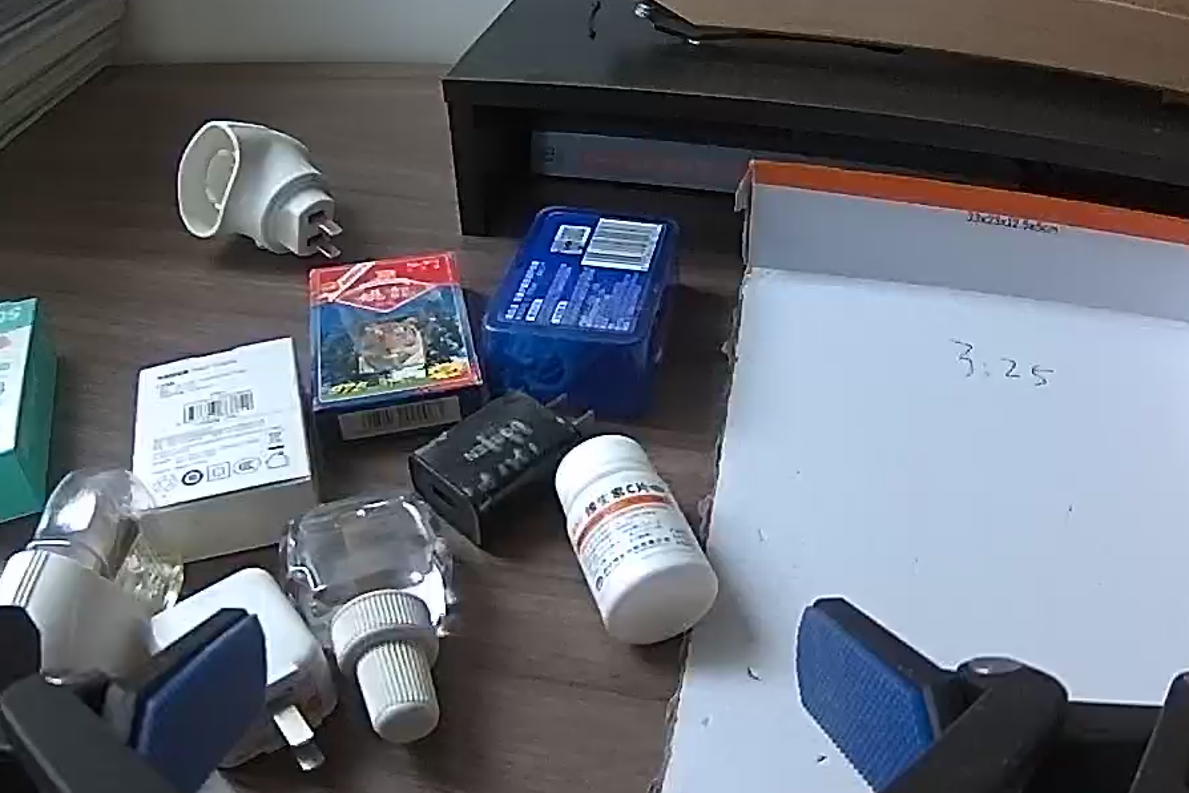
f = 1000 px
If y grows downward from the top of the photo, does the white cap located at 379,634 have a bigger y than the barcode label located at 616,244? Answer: yes
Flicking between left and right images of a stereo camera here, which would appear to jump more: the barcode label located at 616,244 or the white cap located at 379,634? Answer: the white cap
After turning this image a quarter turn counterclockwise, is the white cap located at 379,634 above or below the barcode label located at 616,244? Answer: below
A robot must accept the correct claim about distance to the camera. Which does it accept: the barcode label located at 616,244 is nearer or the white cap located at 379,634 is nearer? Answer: the white cap is nearer
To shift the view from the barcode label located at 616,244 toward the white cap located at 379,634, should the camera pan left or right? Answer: left
